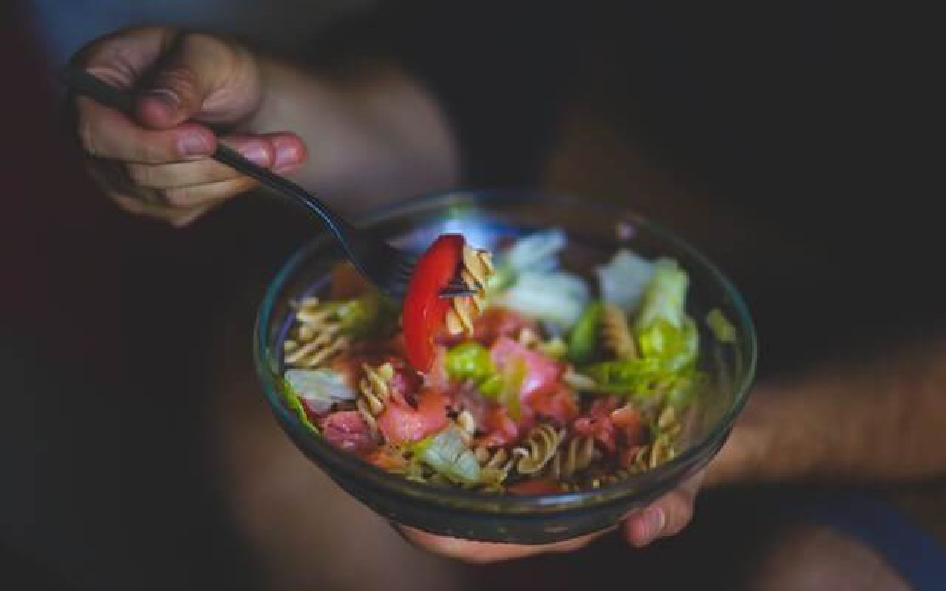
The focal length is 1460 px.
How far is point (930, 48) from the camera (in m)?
0.785
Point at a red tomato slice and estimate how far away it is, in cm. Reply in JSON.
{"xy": [429, 299], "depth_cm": 58.0}
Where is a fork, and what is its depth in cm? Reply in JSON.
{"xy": [346, 234], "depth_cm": 60.7}
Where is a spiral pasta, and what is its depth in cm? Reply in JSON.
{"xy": [473, 281], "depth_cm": 58.3}
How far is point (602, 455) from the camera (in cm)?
58.3
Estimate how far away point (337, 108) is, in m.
0.834
